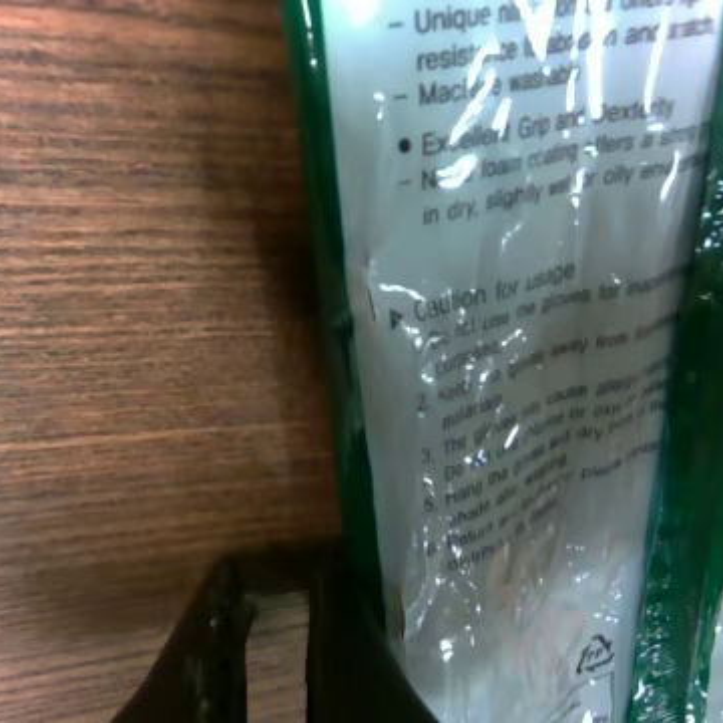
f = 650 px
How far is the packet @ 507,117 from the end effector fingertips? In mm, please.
About 71 mm.
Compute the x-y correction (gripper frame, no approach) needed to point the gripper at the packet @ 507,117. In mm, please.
27 mm to the right, 65 mm up.
